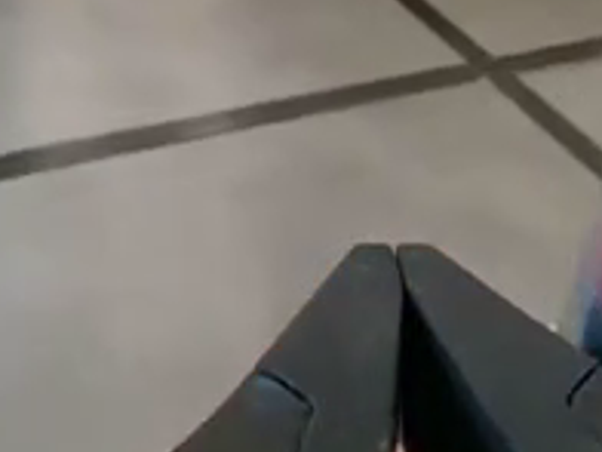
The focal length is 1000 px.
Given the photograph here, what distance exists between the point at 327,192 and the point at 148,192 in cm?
31.2

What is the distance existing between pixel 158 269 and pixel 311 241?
0.261m

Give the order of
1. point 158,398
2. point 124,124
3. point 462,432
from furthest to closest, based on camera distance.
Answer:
point 124,124, point 158,398, point 462,432

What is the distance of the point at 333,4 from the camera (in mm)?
2352

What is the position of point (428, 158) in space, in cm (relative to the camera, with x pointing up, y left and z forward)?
(13.0, -24.2, 188.8)

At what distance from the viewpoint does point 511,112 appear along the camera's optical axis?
204.5cm

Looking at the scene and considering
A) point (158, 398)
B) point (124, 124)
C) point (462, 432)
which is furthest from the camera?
point (124, 124)

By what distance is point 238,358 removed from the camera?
57.28 inches

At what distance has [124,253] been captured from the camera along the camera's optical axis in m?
1.602

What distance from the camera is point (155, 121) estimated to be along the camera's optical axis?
189.7 cm

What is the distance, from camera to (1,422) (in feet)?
4.376

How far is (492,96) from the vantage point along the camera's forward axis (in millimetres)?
2082

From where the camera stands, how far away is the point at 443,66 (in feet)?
7.077

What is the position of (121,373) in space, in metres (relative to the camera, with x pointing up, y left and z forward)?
(-0.202, 0.249, 1.416)

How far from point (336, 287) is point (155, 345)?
4.556 ft

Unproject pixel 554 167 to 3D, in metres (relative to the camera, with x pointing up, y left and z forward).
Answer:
(0.114, -0.485, 1.901)

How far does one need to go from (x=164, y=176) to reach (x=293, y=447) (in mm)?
1725

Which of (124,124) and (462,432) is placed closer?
(462,432)

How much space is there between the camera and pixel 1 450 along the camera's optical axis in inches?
51.19

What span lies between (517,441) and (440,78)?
2.100 meters

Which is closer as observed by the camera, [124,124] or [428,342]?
[428,342]
